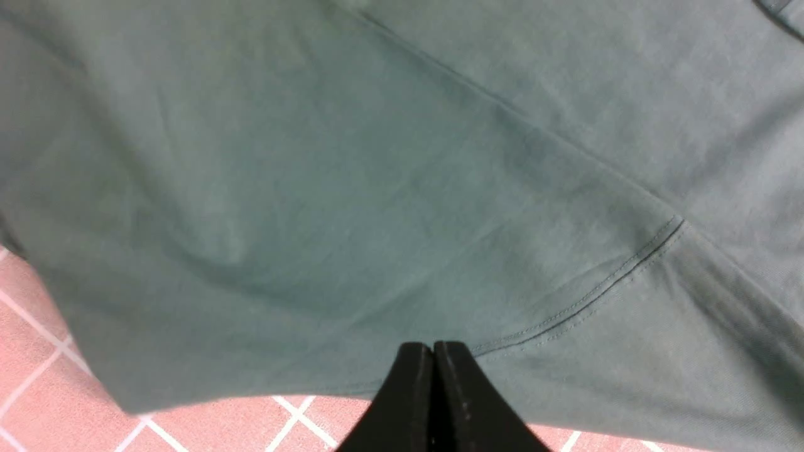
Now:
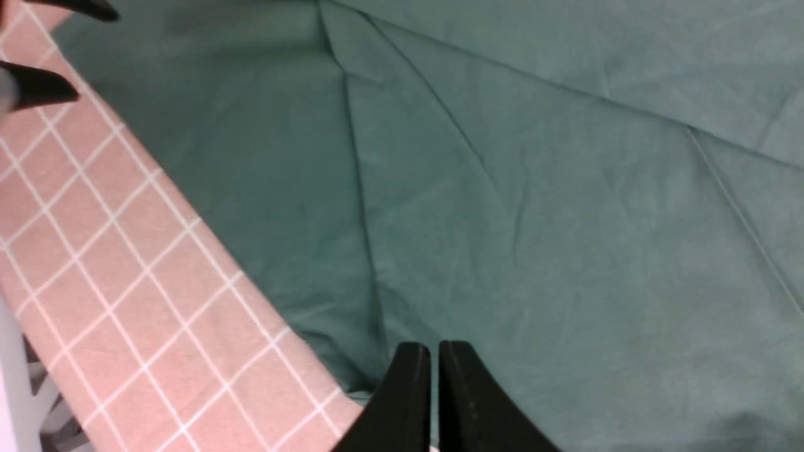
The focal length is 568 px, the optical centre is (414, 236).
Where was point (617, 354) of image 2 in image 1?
[429, 200]
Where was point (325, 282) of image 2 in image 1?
[56, 185]
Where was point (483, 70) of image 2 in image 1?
out of view
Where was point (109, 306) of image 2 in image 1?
out of view
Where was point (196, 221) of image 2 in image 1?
out of view
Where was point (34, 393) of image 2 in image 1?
out of view
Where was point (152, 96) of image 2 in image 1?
out of view
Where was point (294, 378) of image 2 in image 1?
[24, 317]
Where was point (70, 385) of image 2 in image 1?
out of view
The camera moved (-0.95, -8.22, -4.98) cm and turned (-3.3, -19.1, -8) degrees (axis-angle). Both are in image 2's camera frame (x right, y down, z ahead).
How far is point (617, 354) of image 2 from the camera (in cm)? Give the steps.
In image 1: (429, 200)
Lens distortion: small
With the camera's turn undone = (429, 200) rotated by (3.3, 19.1, 8) degrees = (636, 180)
Parallax in y = 180 - 354 = -174 px
Pixels from centre = 180 - 236 = -56 px
Depth = (focal length * move down - pixels from centre * move ahead) / parallax = (568 * (-8.22) - (-56) * (-4.98)) / (-174) = (-4668.96 - 278.88) / (-174) = -4947.84 / (-174) = 28.4 cm
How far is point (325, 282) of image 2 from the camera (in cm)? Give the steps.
In image 1: (56, 185)
Lens distortion: small
With the camera's turn undone = (56, 185) rotated by (3.3, 19.1, 8) degrees = (290, 129)
Parallax in y = 129 - 282 = -153 px
Pixels from centre = 129 - 236 = -107 px
Depth = (focal length * move down - pixels from centre * move ahead) / parallax = (568 * (-8.22) - (-107) * (-4.98)) / (-153) = (-4668.96 - 532.86) / (-153) = -5201.82 / (-153) = 34.0 cm
